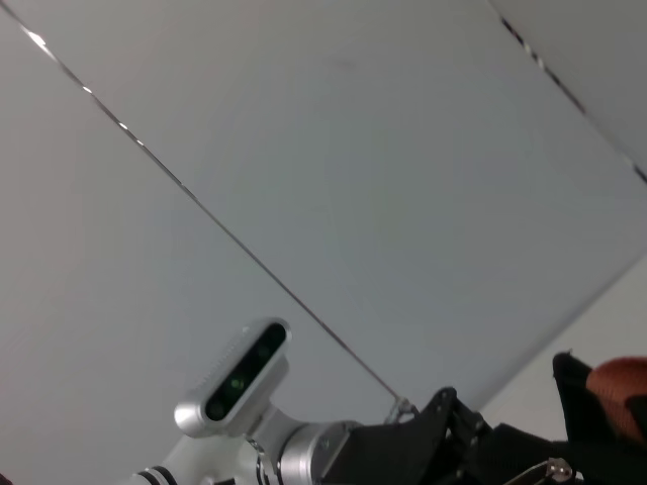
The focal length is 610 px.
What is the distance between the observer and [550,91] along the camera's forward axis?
732 millimetres

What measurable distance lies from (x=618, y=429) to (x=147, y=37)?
636mm

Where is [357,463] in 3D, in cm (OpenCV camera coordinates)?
(1.6, 12.9, 36.1)

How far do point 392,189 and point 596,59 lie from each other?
262 millimetres

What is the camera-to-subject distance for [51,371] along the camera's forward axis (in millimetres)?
725

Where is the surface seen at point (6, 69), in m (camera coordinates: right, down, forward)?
(-0.367, -0.198, 0.700)

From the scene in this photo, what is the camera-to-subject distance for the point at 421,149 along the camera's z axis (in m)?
0.73

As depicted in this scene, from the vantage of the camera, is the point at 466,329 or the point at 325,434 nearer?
the point at 325,434

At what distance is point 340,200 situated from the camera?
72.9 cm

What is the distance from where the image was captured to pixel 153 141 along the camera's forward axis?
711 millimetres

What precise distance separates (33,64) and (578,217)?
0.66 m

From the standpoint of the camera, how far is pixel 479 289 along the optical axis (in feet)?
2.46

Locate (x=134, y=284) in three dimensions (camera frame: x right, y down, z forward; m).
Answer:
(-0.230, 0.048, 0.723)

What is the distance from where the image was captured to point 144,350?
2.399 feet

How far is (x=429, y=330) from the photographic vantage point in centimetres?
75.3

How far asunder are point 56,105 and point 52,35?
0.08m

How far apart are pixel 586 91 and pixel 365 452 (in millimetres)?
545

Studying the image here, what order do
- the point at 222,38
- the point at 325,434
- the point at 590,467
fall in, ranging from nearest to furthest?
the point at 590,467 < the point at 325,434 < the point at 222,38

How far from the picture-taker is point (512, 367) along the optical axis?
76.1 centimetres

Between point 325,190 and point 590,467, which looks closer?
point 590,467

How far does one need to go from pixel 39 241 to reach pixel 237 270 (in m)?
0.23

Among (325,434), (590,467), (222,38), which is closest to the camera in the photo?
(590,467)

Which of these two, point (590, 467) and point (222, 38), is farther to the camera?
point (222, 38)
